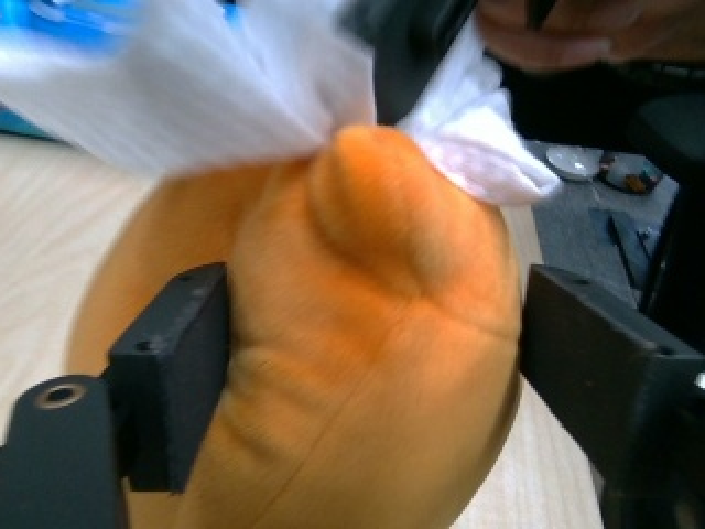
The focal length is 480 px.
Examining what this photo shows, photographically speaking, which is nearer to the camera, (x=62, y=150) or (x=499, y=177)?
(x=499, y=177)

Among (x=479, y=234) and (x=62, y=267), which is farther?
(x=62, y=267)

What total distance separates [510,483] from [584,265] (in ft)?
3.99

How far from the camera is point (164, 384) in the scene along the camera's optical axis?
6.1 centimetres

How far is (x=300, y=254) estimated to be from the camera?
0.08 m

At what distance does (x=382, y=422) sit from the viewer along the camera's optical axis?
7.3 centimetres

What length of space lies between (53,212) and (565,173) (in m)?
1.54

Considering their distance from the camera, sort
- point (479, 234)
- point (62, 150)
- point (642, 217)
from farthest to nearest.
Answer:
point (642, 217) → point (62, 150) → point (479, 234)

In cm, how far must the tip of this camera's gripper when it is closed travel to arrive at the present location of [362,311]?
3.8

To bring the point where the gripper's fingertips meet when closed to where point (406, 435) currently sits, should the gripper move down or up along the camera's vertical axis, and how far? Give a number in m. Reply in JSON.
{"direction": "down", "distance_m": 0.019}

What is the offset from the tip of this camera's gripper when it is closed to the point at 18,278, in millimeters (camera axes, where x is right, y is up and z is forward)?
(-163, 1, 105)

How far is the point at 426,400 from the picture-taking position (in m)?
0.07

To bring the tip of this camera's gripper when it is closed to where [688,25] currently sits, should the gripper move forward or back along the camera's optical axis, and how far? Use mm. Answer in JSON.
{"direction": "forward", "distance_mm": 72}

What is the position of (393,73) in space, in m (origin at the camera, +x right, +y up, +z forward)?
(0.008, 0.036, 0.090)

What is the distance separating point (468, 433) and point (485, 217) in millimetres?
39

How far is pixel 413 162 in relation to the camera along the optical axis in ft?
0.30

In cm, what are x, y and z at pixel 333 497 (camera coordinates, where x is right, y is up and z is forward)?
(-0.3, -3.5, 7.2)

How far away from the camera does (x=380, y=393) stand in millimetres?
74

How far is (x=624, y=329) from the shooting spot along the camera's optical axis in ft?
0.22

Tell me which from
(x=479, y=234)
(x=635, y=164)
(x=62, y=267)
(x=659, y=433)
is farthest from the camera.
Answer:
(x=635, y=164)

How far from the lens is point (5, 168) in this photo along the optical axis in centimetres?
27.8

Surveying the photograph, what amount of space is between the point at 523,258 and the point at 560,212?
1.27 m

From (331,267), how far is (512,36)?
12.7 centimetres

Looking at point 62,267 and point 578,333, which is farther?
point 62,267

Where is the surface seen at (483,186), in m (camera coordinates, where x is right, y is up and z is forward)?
(0.026, 0.016, 0.098)

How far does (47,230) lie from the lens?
244mm
